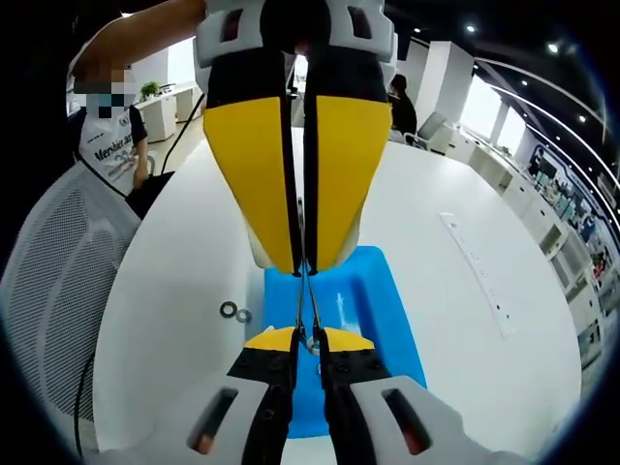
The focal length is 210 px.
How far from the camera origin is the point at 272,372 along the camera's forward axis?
0.211 feet

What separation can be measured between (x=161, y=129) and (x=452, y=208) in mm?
3544

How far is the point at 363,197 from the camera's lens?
0.169 feet

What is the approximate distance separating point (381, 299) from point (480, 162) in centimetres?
315.5

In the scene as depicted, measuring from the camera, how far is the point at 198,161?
16.11 inches

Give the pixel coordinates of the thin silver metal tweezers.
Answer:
(299, 312)

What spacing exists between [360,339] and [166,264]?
0.248 m

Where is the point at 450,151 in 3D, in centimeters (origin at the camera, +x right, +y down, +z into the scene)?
(216.1, -132.5, 244.3)

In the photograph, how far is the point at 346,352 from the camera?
0.078 meters

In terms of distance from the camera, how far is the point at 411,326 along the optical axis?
20.5 cm

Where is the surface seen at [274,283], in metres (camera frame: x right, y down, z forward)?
(-0.041, 0.052, 0.222)

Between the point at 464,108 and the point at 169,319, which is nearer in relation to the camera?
the point at 169,319

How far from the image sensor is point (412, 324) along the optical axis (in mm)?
208

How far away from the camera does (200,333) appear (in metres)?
0.169

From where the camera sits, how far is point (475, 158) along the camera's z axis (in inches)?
79.71

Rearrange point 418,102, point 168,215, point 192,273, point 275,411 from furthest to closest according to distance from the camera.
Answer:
1. point 418,102
2. point 168,215
3. point 192,273
4. point 275,411

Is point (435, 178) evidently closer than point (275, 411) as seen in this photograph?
No

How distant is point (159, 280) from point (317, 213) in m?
0.247
